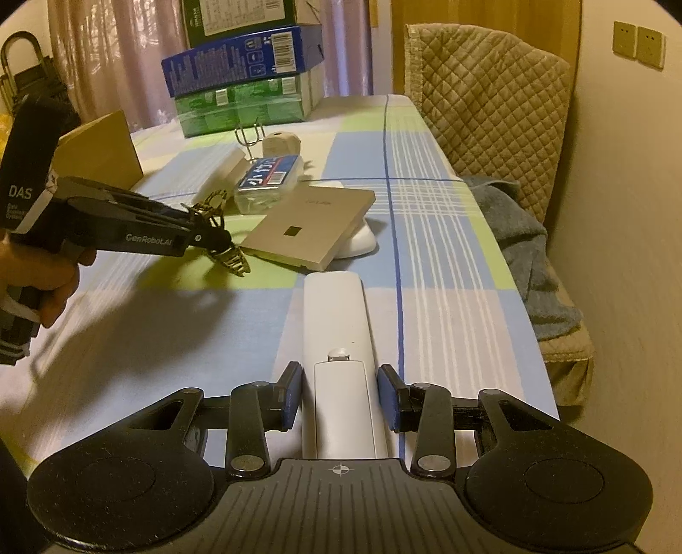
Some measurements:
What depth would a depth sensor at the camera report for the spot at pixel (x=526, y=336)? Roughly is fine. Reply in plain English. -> About 183 mm.
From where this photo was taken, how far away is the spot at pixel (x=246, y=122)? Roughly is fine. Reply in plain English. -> It's roughly 523 mm from the lens.
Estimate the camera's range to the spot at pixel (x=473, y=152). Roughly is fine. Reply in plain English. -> Approximately 653 mm.
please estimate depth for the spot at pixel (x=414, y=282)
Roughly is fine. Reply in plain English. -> 225 mm, roughly.
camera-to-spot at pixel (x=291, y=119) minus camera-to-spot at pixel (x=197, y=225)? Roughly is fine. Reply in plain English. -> 298 mm farther.
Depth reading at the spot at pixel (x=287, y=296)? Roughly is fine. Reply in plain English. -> It's about 225 mm away.
